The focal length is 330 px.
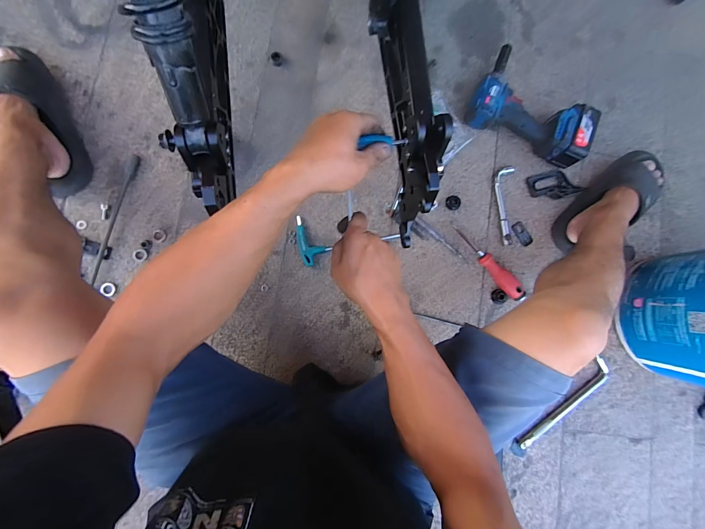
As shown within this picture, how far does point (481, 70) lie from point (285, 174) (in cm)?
63.5

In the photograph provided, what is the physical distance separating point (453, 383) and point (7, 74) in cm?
81.6

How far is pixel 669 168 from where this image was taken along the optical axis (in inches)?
28.21

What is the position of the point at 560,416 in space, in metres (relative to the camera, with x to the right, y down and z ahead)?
(0.414, 0.303, 0.657)

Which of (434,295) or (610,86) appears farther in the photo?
(610,86)

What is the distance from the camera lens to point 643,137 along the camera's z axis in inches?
28.41

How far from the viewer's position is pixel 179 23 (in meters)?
0.243

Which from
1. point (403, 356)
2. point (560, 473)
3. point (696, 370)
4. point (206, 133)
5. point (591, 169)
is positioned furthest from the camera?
point (591, 169)

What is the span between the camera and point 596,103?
2.348 ft

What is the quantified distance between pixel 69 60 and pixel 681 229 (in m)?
1.290

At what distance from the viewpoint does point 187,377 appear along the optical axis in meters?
0.409

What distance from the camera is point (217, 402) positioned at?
0.431 meters

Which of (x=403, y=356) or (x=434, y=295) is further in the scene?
(x=434, y=295)

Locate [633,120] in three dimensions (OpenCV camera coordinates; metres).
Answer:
(0.612, -0.313, 0.717)

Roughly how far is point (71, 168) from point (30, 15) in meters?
0.317

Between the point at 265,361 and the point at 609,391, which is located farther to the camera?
the point at 609,391

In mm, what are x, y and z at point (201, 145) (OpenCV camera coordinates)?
(-138, -109, 302)

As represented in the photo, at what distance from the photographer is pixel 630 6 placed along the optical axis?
0.748m

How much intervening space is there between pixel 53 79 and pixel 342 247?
0.647 m

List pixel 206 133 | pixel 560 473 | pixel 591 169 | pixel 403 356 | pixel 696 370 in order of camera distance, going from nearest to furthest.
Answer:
1. pixel 206 133
2. pixel 403 356
3. pixel 696 370
4. pixel 560 473
5. pixel 591 169

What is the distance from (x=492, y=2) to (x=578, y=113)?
0.326 metres

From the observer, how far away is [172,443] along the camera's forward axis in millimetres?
389

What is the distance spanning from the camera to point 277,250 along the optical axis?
63.1 centimetres
